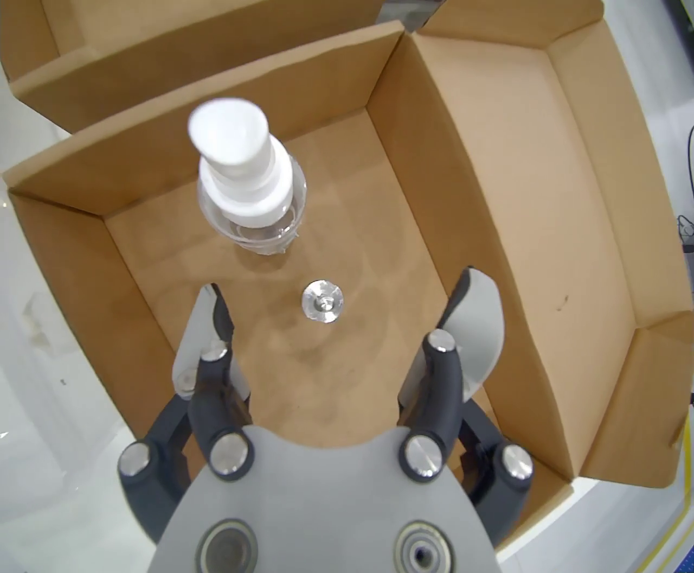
Of the point at (x=119, y=374) and the spray bottle at (x=248, y=179), the one sitting further away is the point at (x=119, y=374).
The point at (x=130, y=112) sits 11.0 cm from the camera.
In the real scene, the point at (x=431, y=87) and the spray bottle at (x=248, y=179) are separated by 13.1 cm, point to point.
The point at (x=328, y=136) sits 18.8 cm from the camera.
